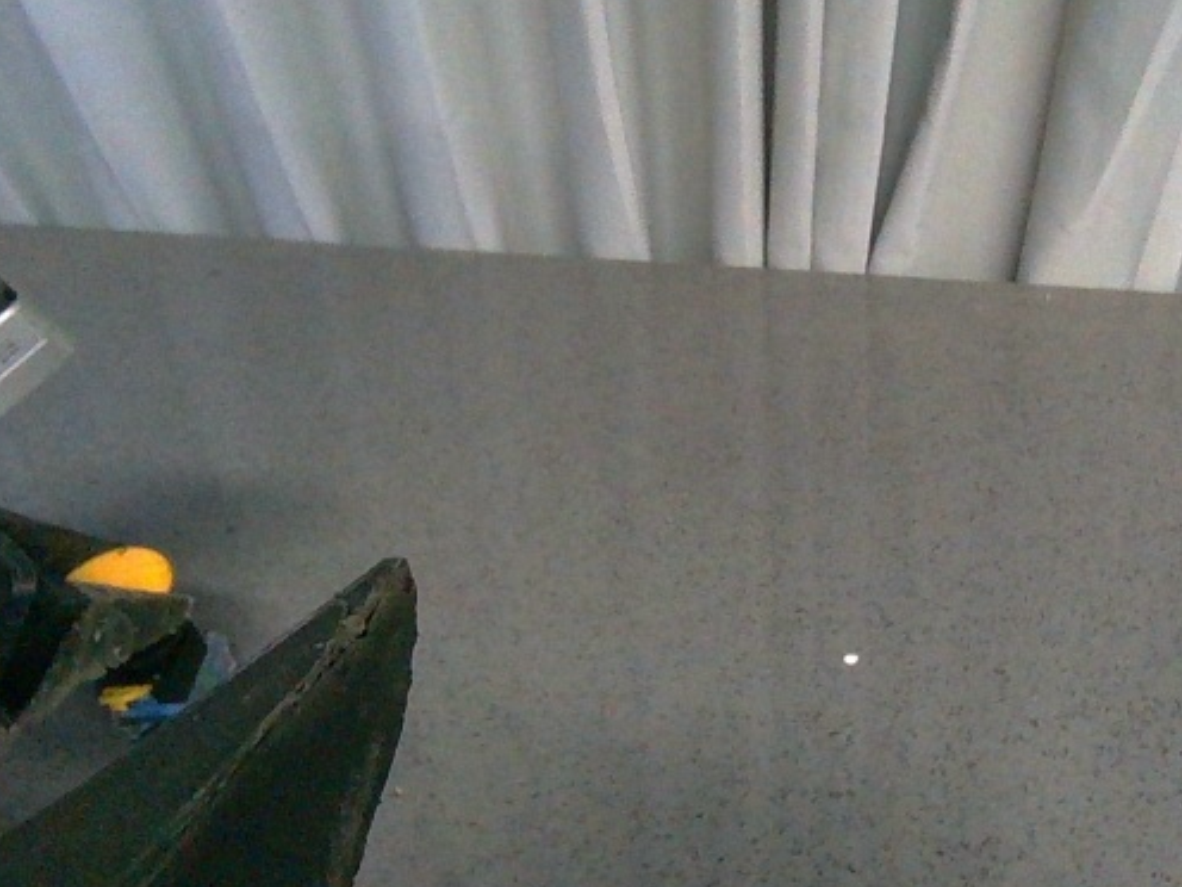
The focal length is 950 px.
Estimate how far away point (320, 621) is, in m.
0.086
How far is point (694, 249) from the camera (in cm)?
72.6
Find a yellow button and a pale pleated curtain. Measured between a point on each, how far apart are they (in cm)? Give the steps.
Yellow button: pixel (125, 568), depth: about 34.1 cm
Pale pleated curtain: pixel (756, 34), depth: about 60.2 cm
Gap across the image: about 37.1 cm
Depth gap = 60.2 - 34.1 = 26.1 cm
Total distance = sqrt(gap across the image^2 + depth gap^2) = sqrt(37.1^2 + 26.1^2) = 45.4 cm
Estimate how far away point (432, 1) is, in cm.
63.9
